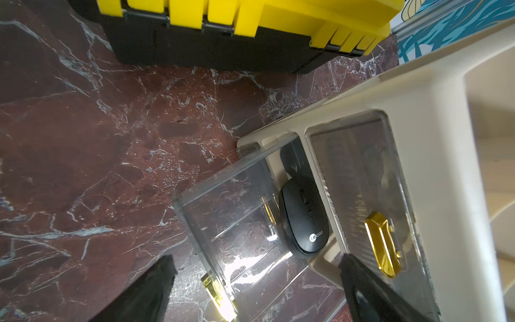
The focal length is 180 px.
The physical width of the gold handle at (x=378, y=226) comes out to 1.6 centimetres.
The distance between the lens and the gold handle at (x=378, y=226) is 13.0 centimetres.
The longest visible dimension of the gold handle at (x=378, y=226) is 4.9 centimetres.
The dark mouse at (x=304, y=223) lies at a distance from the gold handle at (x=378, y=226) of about 10.0 centimetres.
